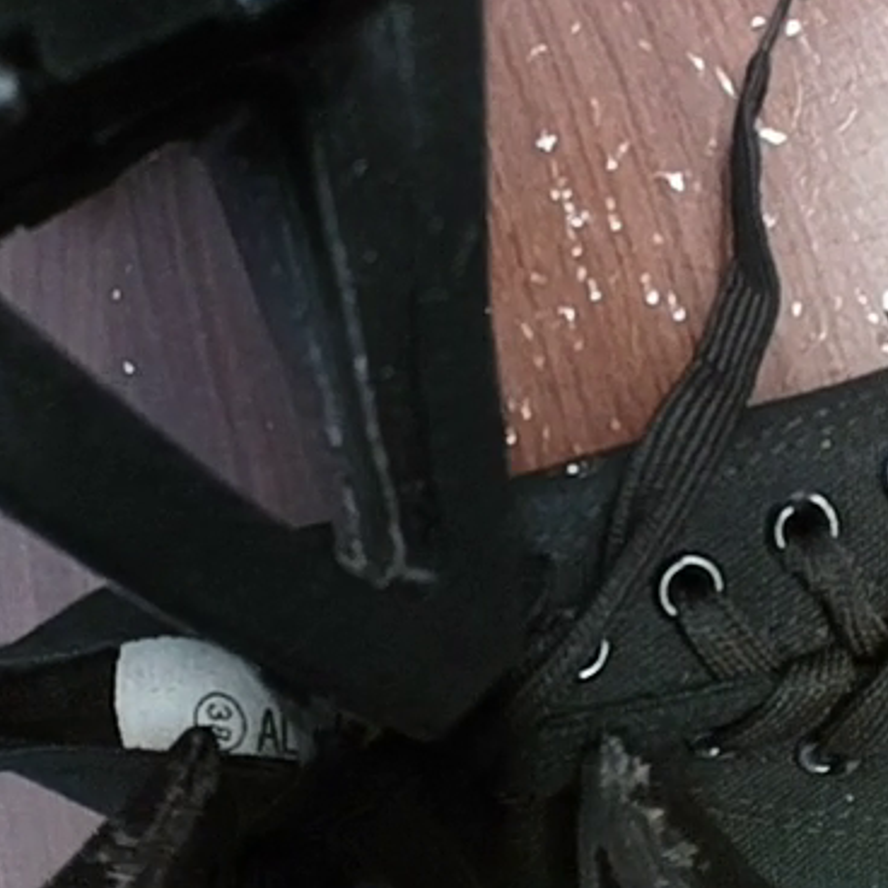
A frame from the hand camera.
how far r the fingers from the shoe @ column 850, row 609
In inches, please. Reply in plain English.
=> About 2.3 in.
